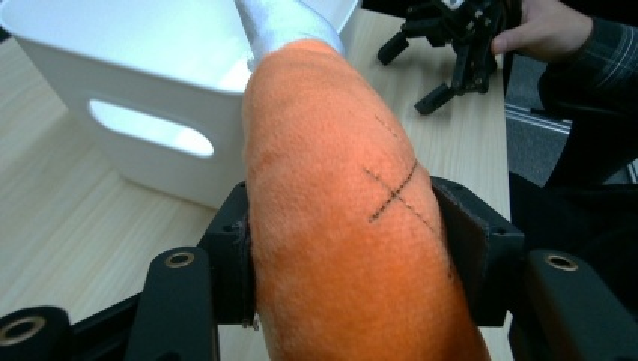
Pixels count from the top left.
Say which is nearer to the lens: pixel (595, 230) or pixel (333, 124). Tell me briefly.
Pixel (333, 124), I think.
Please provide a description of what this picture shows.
A black gripper holds an orange plush object with dark stitched lines and a silvery end beside a white container on a light wooden table, while a person's hand and another black mechanical gripper appear in the background.
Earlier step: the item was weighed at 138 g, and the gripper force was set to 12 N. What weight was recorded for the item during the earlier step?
138 g
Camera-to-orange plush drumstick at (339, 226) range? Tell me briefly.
I'd estimate 6.8 centimeters.
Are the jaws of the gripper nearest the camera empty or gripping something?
Gripping something
